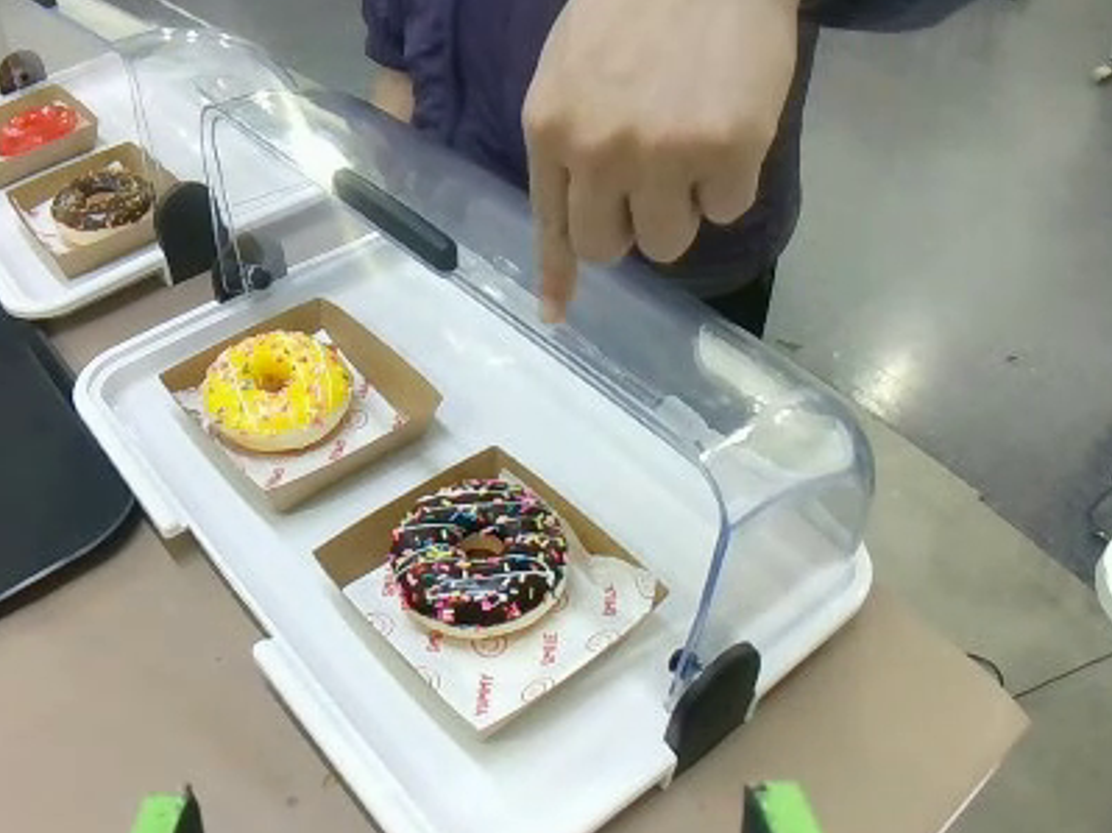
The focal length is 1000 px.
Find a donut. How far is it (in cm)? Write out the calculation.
Location: (477, 555)
Endpoints: (398, 587), (562, 532)
Apparent span = √((562 - 398)² + (587 - 532)²) = 173 px
True span ≈ 9.1 cm
Depth = focal length · true span / apparent span = 1000 · 9.1 / 173 = 52.6 cm
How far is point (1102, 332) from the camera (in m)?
2.104
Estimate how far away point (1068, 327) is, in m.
2.124
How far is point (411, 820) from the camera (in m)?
0.438
